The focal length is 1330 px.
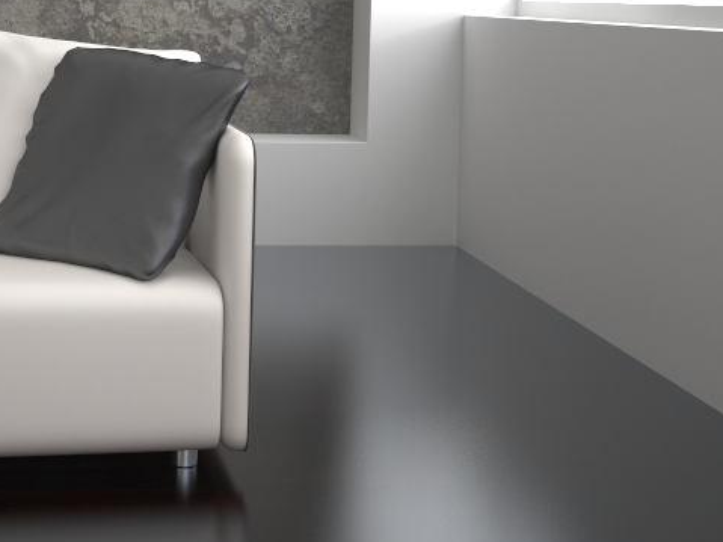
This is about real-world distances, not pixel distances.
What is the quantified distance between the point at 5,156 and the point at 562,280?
6.24ft

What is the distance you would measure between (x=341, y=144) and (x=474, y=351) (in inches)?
59.7

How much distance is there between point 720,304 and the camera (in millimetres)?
3211

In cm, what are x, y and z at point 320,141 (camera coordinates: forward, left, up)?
(498, 15, 48)

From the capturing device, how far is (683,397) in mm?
3340

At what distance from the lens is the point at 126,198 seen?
8.53ft

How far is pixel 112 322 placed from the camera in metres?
2.48

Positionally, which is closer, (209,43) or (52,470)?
(52,470)

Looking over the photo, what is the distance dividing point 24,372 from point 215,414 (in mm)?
370

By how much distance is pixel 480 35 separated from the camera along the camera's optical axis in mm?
4786

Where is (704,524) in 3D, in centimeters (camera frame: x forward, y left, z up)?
(257, -61, -44)

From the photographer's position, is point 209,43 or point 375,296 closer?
point 375,296

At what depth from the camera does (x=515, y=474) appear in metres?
2.76

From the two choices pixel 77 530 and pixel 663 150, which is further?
pixel 663 150

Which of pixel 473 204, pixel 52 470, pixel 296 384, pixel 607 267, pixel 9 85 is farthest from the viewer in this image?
pixel 473 204

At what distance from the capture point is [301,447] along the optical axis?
283 cm

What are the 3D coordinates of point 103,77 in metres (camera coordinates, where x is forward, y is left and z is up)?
(2.77, 0.55, 0.41)

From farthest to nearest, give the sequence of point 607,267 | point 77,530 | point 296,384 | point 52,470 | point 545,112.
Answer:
1. point 545,112
2. point 607,267
3. point 296,384
4. point 52,470
5. point 77,530

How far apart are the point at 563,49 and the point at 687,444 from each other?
1.46 metres

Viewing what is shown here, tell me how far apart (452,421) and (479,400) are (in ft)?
0.60

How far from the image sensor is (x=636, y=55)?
3571 mm

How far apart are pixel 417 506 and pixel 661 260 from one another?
1.22 meters

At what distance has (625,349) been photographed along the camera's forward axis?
3.72 meters
